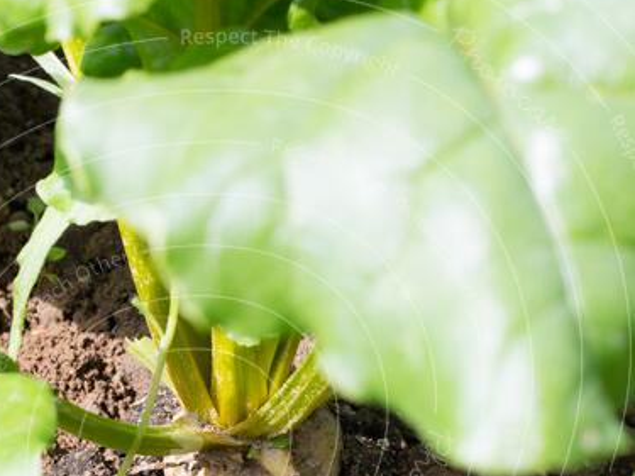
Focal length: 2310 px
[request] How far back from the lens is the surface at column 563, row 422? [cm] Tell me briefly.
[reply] Looks like 52.9 centimeters.
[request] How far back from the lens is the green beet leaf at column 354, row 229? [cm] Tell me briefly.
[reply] Looks like 53.8 centimeters.
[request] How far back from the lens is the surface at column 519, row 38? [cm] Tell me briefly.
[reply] Looks like 55.9 centimeters.
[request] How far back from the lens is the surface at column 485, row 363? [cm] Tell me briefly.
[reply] Looks like 52.7 centimeters.
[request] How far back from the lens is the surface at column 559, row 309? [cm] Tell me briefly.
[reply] Looks like 53.2 centimeters.
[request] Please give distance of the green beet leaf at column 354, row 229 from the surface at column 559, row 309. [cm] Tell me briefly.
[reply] The distance is about 5.1 centimeters.
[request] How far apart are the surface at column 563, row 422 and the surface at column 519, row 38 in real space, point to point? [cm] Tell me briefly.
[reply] Around 9.9 centimeters.
